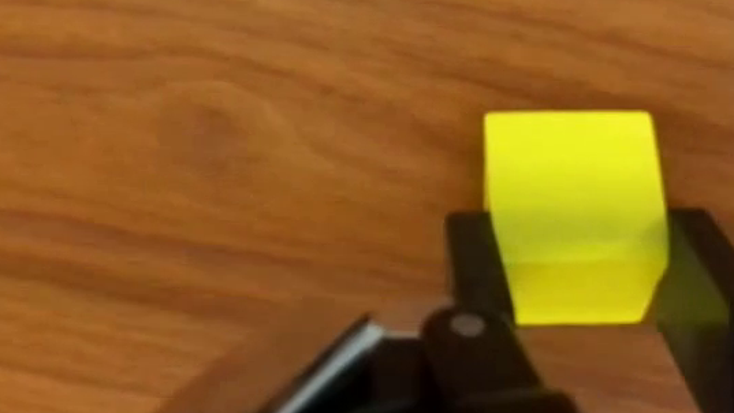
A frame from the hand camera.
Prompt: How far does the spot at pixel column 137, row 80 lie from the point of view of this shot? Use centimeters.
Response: 18.2

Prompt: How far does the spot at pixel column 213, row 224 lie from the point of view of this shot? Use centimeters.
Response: 18.6

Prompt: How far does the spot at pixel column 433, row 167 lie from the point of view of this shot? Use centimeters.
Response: 17.7

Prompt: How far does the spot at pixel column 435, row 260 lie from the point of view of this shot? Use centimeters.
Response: 18.1

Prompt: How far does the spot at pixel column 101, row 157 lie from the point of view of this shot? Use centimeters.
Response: 18.6

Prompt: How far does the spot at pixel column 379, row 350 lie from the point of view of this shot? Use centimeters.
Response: 12.7

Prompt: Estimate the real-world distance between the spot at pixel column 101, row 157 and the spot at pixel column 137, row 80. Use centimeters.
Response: 1.6

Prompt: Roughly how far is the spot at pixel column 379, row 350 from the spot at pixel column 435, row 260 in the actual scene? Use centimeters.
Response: 5.6

